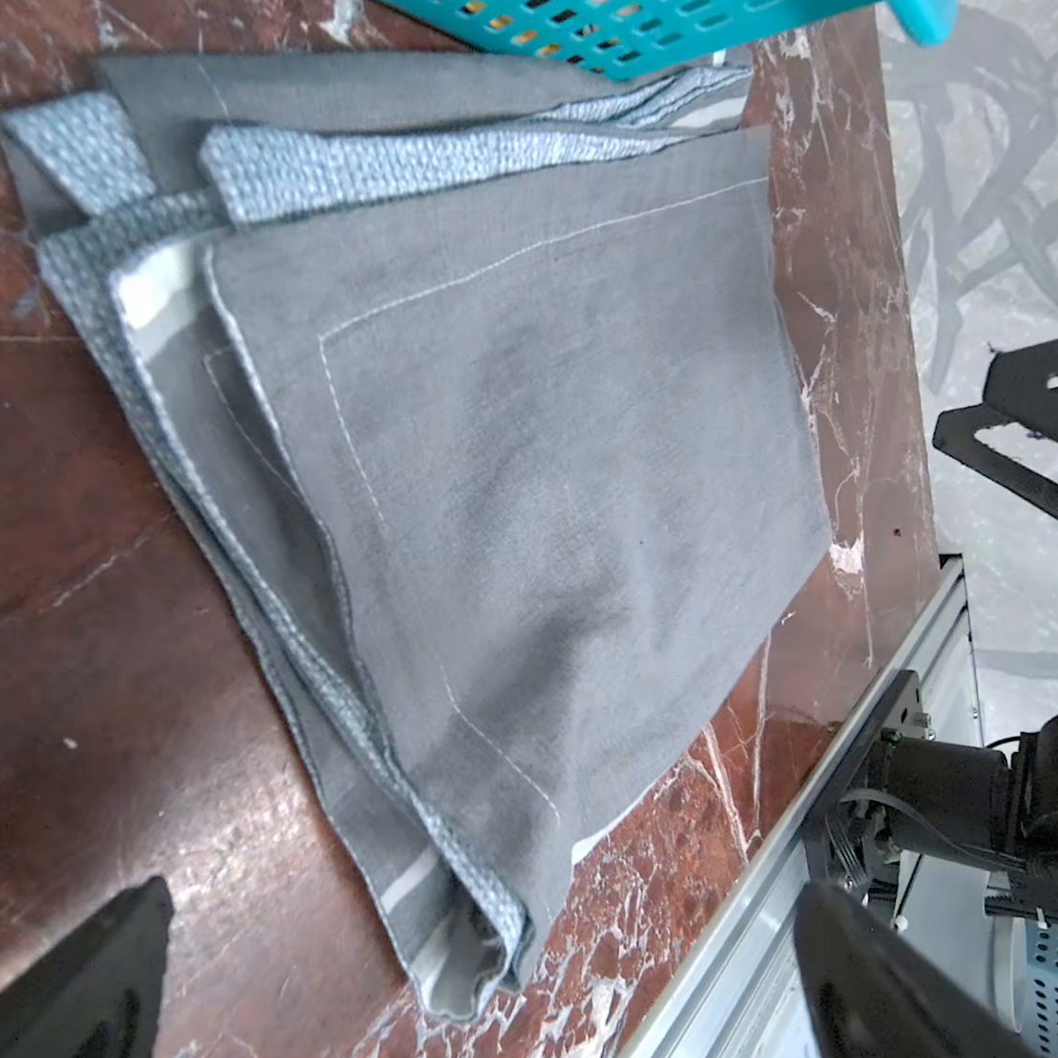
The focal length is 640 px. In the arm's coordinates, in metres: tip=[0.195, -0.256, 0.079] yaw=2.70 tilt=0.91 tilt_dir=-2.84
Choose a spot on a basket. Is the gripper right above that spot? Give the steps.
Basket: at (610, 32)
Going straight down, the gripper lands at: (272, 816)
Error right in the image ~ 0.075 m
Error up in the image ~ 0.198 m
Image right, in the arm's axes = (cos(yaw), sin(yaw)) = (cos(2.70), sin(2.70)) = (-0.904, 0.427)
Image up, in the arm's axes = (-sin(yaw), cos(yaw)) = (-0.427, -0.904)
Move = error right * image right + error up * image up = 0.075 * (-0.904, 0.427) + 0.198 * (-0.427, -0.904) = (-0.152, -0.147) m
Goal = tip + move = (0.195, -0.256) + (-0.152, -0.147) = (0.043, -0.403) m
Length of the move = sqrt((-0.152)**2 + (-0.147)**2) = 0.211 m
Lined up (within 0.02 m)? 0.211 >= 0.02, so no
